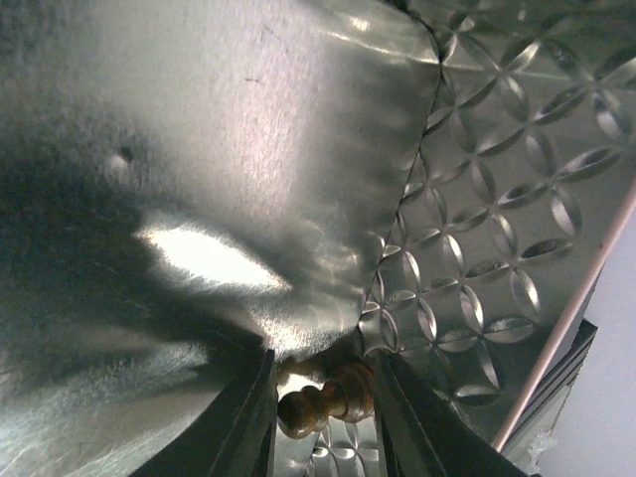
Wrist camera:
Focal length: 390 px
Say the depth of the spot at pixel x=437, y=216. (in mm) Approximately 94mm.
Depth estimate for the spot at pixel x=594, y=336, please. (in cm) Close to 36.1cm.
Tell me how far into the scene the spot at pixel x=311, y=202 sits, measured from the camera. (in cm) Approximately 8.9cm.
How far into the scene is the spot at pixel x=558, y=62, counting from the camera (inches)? Its depth is about 2.9in.
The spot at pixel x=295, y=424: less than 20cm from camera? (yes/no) Yes.
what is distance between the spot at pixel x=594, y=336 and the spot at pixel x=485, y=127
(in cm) It comes to 37.5cm.
